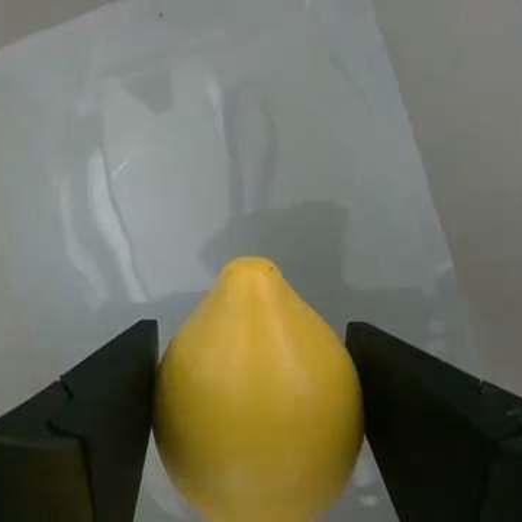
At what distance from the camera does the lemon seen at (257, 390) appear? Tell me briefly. Close to 3.2in.
